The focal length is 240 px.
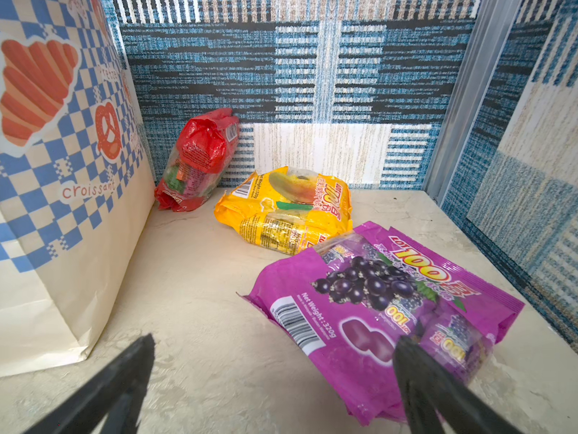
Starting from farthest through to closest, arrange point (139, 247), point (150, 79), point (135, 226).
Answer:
point (150, 79) → point (139, 247) → point (135, 226)

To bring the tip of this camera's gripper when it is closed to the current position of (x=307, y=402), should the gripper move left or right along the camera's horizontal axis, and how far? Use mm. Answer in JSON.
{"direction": "right", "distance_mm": 21}

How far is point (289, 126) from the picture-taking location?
458 mm

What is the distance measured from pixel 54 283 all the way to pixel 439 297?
283 millimetres

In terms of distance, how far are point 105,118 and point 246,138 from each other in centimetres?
28.4

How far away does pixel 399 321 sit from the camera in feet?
0.60

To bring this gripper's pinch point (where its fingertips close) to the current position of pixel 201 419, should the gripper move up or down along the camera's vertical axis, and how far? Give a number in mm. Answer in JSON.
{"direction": "down", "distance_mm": 89}

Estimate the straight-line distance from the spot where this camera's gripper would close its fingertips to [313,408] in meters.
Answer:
0.13

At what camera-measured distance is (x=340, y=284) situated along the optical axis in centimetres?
20.9

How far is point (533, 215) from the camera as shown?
0.33 m

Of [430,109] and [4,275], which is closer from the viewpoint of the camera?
[4,275]

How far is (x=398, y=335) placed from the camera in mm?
175

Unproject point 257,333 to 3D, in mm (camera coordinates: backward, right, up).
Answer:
(-232, -31, -104)

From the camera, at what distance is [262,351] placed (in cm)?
21.9

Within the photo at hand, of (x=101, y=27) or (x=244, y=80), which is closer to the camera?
(x=101, y=27)

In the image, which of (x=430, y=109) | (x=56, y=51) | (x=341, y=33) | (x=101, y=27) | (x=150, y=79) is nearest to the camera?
(x=56, y=51)

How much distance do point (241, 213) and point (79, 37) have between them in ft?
0.69

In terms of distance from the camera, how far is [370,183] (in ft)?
1.69

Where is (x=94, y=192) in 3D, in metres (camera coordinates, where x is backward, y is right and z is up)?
(-0.190, -0.161, 0.019)

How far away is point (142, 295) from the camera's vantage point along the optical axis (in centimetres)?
25.8

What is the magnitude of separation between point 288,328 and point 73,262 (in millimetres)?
168

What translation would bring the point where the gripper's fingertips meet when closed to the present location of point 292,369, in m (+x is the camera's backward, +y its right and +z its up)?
(-0.114, 0.010, -0.071)

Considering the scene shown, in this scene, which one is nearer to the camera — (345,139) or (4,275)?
(4,275)

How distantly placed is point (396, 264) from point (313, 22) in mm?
361

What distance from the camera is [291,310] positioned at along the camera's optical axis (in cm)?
18.8

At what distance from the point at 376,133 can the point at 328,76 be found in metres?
0.13

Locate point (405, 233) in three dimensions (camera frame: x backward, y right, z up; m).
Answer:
(-0.371, 0.169, -0.022)
